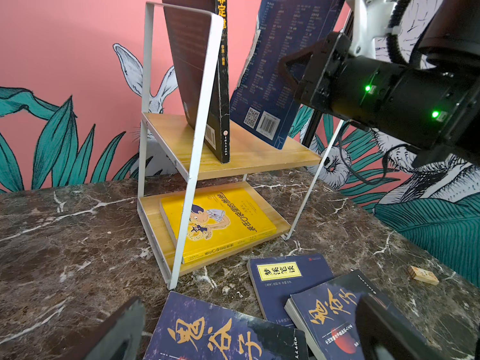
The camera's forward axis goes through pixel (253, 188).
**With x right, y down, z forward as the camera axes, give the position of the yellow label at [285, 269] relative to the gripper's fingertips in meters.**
(0.077, 0.112, 0.345)

